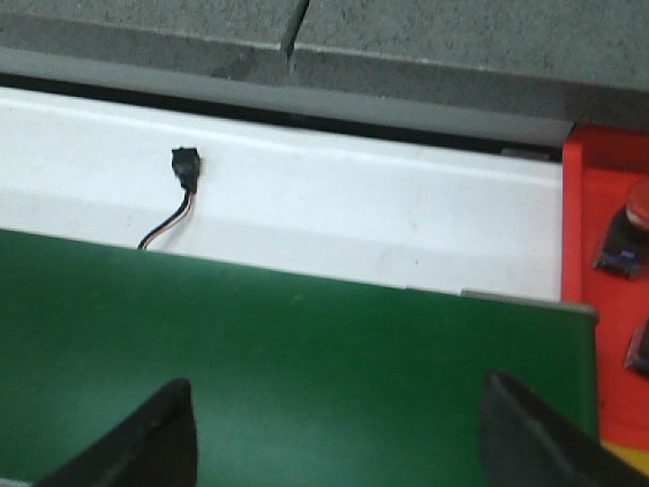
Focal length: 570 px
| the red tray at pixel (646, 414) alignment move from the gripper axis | 19.4 cm to the right, then 14.7 cm down |
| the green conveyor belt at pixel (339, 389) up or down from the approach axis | down |
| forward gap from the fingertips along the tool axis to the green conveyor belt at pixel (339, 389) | 16.9 cm |
